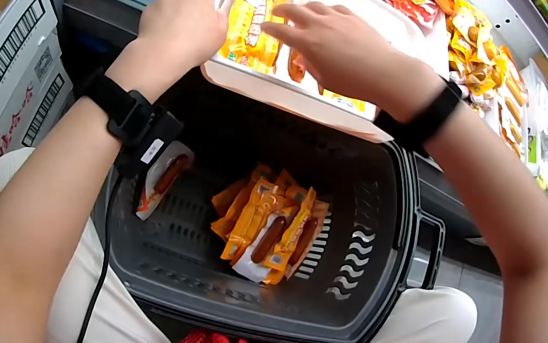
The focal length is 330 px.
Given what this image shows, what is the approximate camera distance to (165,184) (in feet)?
2.246

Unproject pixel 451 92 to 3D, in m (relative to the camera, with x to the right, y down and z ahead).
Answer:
(0.136, -0.058, 0.217)

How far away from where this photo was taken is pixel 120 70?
0.216m

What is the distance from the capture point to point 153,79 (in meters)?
0.222

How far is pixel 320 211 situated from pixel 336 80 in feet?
1.591

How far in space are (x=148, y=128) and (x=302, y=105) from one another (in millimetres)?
197

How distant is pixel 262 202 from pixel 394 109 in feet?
1.563

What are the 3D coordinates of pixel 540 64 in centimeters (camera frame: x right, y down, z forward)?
(103.9, -38.5, 89.2)

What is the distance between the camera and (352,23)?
0.853 ft

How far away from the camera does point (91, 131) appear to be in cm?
19.3

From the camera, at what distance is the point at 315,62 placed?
0.876 feet

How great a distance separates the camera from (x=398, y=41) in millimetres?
485

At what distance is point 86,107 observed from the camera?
0.196 meters

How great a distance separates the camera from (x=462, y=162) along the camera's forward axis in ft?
0.700

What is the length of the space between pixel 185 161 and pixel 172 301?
39.4 cm

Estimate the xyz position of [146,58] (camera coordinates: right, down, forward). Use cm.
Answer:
(-9.6, -8.4, 22.0)
